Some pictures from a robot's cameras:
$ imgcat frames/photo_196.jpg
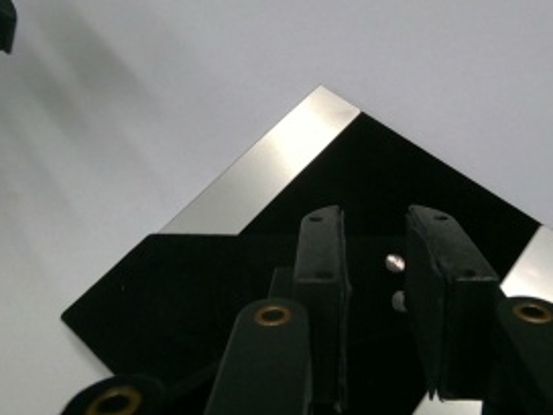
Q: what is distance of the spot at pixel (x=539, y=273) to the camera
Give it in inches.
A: 6.9 in
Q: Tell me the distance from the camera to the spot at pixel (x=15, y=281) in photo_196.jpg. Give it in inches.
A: 8.1 in
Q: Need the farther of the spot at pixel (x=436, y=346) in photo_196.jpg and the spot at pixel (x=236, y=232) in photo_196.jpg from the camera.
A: The spot at pixel (x=236, y=232) in photo_196.jpg
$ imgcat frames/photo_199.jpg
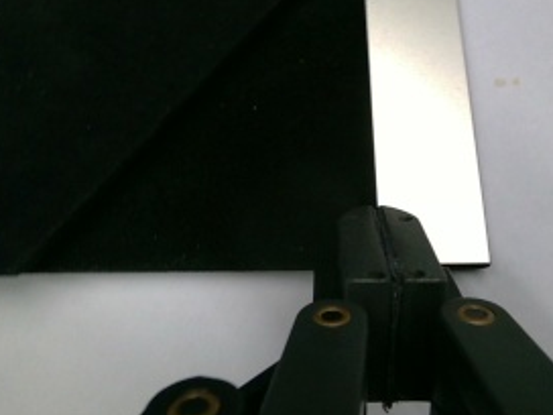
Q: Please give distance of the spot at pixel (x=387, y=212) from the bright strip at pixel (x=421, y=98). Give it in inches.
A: 1.8 in
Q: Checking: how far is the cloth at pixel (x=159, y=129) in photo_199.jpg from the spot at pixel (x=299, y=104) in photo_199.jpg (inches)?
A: 1.3 in
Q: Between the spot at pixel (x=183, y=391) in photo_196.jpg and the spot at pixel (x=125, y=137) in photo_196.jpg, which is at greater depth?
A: The spot at pixel (x=125, y=137) in photo_196.jpg
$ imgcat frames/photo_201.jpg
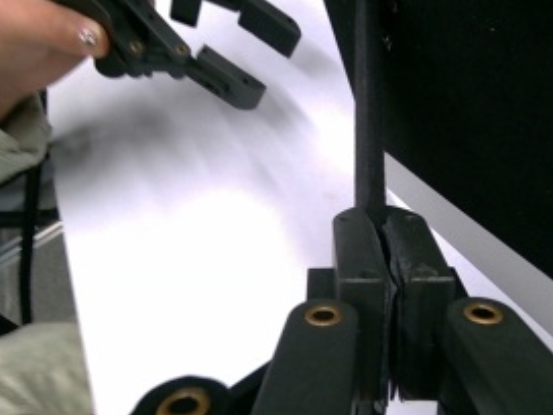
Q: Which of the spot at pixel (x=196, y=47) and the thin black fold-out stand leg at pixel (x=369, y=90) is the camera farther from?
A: The spot at pixel (x=196, y=47)
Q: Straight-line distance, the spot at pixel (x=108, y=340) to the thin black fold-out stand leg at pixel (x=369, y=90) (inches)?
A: 8.6 in
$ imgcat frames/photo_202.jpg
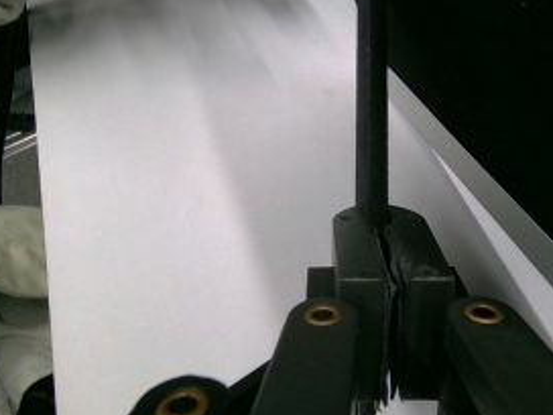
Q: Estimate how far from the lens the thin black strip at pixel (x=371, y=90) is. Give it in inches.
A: 4.0 in
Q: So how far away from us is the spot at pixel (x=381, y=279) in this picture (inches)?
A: 3.0 in
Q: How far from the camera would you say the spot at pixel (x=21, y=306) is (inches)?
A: 12.2 in
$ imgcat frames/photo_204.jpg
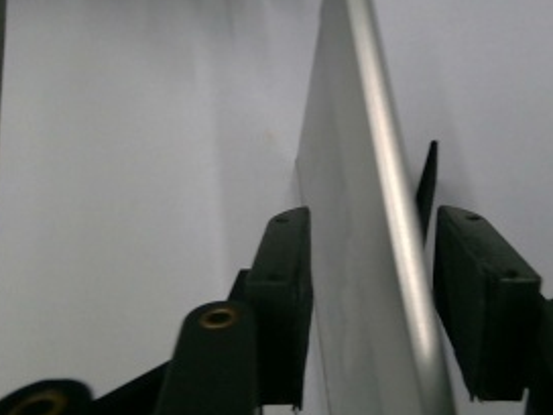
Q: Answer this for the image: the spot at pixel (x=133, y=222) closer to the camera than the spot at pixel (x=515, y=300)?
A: No
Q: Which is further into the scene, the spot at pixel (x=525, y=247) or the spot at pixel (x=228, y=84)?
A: The spot at pixel (x=228, y=84)
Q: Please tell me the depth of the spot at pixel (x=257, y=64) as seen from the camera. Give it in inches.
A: 10.8 in
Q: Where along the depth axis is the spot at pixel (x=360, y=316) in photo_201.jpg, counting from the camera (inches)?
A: 3.1 in
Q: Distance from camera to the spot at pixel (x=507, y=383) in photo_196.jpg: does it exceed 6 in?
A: No
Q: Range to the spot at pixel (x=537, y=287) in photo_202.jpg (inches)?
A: 6.0 in
